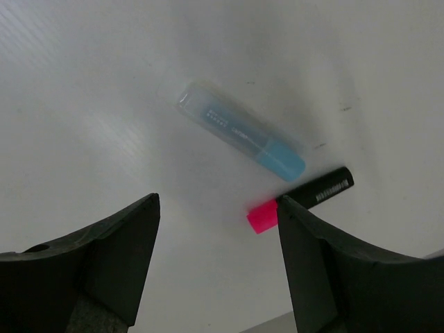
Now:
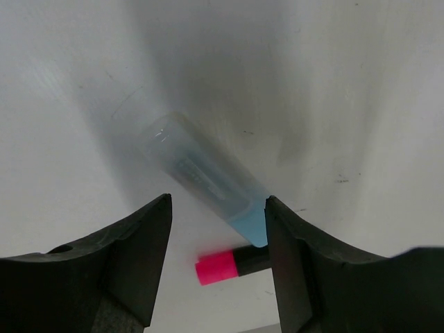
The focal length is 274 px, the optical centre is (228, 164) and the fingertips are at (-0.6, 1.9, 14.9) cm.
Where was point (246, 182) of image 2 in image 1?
[264, 127]
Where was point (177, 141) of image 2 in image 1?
[199, 98]
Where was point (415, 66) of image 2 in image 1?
out of view
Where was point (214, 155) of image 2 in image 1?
[229, 104]
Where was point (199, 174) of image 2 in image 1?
[222, 120]
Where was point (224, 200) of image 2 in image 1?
[247, 138]
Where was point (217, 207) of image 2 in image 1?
[244, 147]
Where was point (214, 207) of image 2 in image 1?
[242, 148]
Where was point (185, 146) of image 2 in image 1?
[206, 101]
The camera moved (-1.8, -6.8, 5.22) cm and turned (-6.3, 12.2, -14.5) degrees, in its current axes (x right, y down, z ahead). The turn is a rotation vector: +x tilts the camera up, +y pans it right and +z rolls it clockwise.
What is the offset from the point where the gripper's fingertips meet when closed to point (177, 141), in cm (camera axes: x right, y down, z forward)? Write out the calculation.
In image 1: (199, 98)
Lens distortion: small
Corrected for the turn = (199, 98) rotated by (6.3, -12.2, 14.5) degrees = (159, 49)
Parallax in y = 49 - 141 = -92 px
Pixels from centre = 49 - 164 = -115 px
Depth = (focal length × move down - pixels from centre × move ahead) / parallax = (274 × (-6.8) - (-115) × 5.22) / (-92) = (-1863.2 - (-600.3)) / (-92) = -1262.9 / (-92) = 13.7 cm
Right of the camera = (x - centre x) × depth / focal length = (177 - 228) × 13.7 / 274 = -2.5 cm
Down from the camera = (y - centre y) × depth / focal length = (141 - 164) × 13.7 / 274 = -1.1 cm
From the fingertips = (right, down, depth) - fingertips = (-2.5, -1.1, 13.7) - (-0.6, 1.9, 14.9) = (-1.9, -3.0, -1.2) cm
Between the fingers? no
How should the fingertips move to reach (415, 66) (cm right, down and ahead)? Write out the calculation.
In image 1: out of view, so can't triangulate
Estimated depth ≈ 13.1 cm
Right of the camera ≈ 9.1 cm
Down from the camera ≈ -4.8 cm
From the fingertips = (right, down, depth) - fingertips = (9.1, -4.8, 13.1) - (-0.6, 1.9, 14.9) = (9.7, -6.7, -1.8) cm
Between the fingers? no
